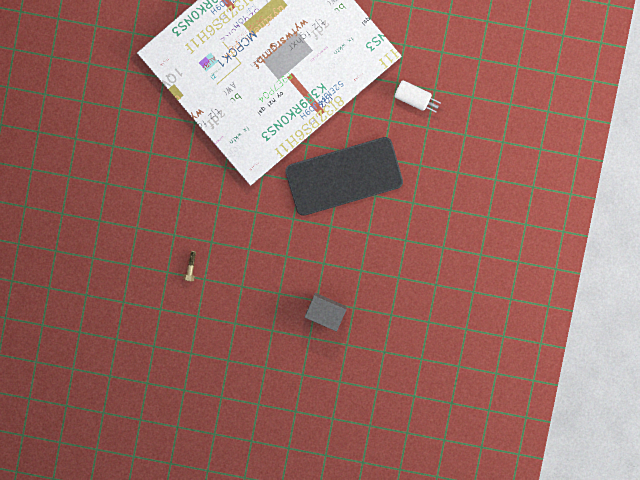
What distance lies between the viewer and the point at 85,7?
239.0 centimetres

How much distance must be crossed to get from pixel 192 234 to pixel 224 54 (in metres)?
0.242

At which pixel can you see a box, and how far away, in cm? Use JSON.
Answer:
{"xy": [267, 70], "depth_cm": 236.9}

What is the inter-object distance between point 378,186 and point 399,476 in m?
0.389

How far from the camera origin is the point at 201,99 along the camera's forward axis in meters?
2.374

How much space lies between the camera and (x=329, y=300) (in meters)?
2.390

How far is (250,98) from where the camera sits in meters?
2.373

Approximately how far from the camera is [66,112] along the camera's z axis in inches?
94.51

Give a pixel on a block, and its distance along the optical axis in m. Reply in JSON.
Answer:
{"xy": [325, 312], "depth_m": 2.370}

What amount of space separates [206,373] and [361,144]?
0.368 m

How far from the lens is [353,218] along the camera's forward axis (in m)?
2.402

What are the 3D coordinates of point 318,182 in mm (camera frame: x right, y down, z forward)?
(-2, -76, 2391)

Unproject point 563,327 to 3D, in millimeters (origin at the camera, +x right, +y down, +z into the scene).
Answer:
(322, 116, 2406)

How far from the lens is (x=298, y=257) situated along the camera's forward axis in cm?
240.7

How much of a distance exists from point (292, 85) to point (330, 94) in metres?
0.051

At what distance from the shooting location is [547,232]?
239.7 centimetres
